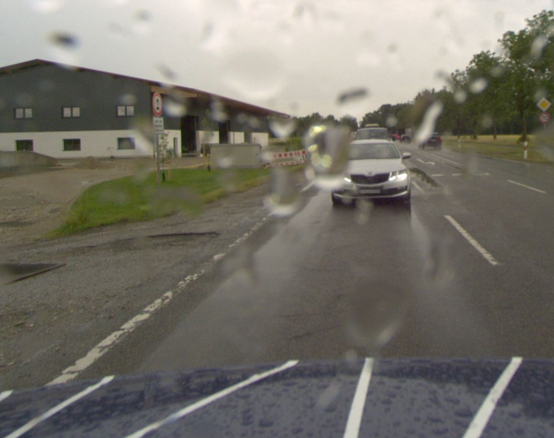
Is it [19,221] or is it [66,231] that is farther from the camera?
[19,221]

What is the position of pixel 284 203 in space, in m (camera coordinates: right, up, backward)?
(0.29, 0.40, -11.34)

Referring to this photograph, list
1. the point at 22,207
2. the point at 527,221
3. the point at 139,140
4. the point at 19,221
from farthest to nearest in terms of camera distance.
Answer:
the point at 139,140 > the point at 22,207 > the point at 19,221 > the point at 527,221

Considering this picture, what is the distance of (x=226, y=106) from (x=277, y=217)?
65.2 meters

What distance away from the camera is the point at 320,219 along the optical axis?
8.94 metres

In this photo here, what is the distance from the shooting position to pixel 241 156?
32873 mm

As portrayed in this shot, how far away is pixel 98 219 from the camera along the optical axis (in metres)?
13.0

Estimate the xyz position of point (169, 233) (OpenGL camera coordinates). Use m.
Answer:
(-1.94, -0.22, -9.23)

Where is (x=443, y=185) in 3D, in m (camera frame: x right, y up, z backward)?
(5.00, 0.92, -12.34)

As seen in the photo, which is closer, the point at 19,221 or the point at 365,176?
the point at 365,176

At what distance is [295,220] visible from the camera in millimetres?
8895

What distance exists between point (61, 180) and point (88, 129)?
2557cm

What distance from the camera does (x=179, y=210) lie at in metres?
11.7

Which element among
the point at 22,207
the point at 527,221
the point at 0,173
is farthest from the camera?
the point at 0,173

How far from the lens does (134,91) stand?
48.9 m

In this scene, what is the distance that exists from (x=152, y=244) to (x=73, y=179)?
70.1 feet

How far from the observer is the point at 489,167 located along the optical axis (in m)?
18.1

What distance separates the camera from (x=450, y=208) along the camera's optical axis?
8.79 m

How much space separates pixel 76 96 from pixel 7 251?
45376 mm

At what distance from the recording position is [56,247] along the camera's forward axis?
941cm

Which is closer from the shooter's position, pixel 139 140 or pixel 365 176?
pixel 365 176

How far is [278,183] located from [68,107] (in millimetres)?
41375

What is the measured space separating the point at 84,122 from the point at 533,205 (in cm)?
5003
